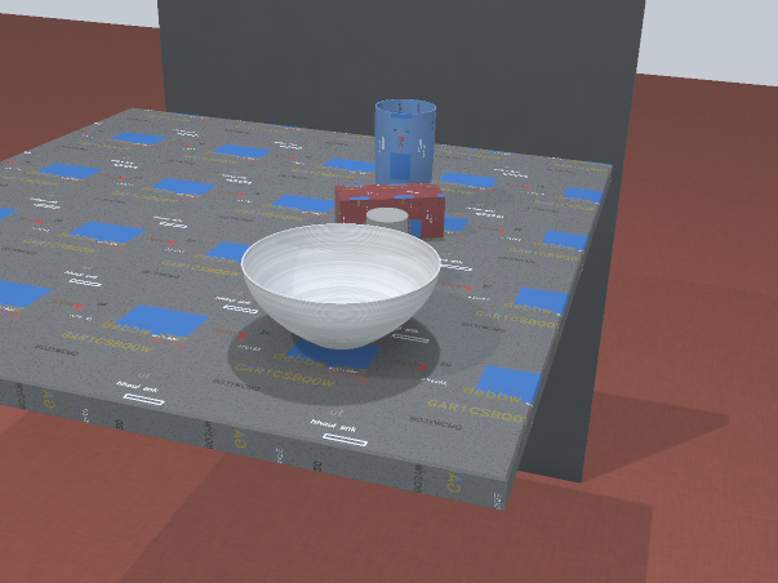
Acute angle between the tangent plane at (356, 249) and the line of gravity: 28 deg
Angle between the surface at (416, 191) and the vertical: 89 deg
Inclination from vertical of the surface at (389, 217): 88 deg
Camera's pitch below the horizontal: 26 deg
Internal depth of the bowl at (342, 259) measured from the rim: 68 mm
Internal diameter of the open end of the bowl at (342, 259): 177 mm
